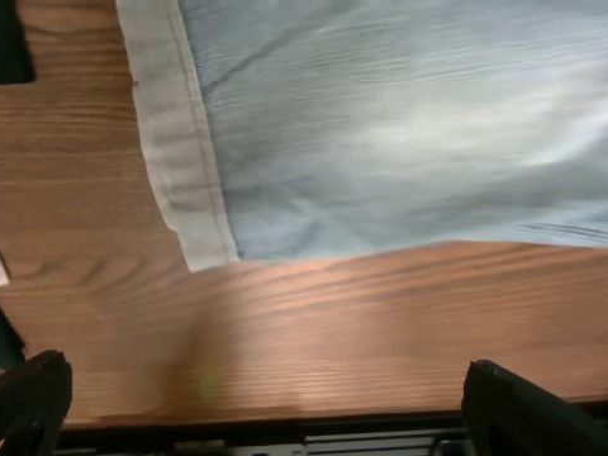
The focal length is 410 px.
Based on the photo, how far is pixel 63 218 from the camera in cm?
26.5

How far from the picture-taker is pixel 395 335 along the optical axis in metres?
0.36

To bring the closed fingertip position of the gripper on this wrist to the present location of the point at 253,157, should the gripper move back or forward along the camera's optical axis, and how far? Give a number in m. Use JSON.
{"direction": "forward", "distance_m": 0.164}

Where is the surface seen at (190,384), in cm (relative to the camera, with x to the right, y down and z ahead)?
(-10.4, 14.3, 36.9)

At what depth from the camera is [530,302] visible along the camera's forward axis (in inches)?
14.07

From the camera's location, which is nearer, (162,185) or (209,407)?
(162,185)

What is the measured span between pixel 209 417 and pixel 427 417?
0.22 m

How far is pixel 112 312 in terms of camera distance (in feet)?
1.03

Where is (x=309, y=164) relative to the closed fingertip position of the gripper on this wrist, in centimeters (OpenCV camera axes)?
(1.2, -7.5, 17.0)

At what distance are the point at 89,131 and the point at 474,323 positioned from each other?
0.33 m

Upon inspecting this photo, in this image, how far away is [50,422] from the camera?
84 mm

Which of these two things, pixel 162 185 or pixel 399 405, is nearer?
pixel 162 185

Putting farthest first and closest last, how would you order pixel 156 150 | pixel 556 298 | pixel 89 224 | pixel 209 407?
1. pixel 209 407
2. pixel 556 298
3. pixel 89 224
4. pixel 156 150

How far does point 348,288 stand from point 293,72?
0.17 metres

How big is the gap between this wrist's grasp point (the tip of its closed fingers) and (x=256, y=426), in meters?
0.36

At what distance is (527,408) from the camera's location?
77mm

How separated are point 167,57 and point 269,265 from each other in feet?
0.51

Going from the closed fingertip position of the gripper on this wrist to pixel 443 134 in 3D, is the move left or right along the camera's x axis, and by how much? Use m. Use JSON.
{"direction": "right", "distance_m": 0.096}

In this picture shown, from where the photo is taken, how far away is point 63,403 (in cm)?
9.0

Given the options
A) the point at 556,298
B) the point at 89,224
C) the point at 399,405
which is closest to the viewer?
the point at 89,224

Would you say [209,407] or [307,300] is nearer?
[307,300]

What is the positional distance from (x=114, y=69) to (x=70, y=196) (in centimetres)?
9.1

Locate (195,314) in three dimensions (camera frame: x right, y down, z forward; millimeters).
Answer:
(-87, 70, 324)

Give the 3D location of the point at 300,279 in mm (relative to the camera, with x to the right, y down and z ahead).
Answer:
(-3, 39, 316)

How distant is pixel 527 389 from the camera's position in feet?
0.26

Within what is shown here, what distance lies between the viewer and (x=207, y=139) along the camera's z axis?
0.815 ft

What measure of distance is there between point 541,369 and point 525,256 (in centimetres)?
15.0
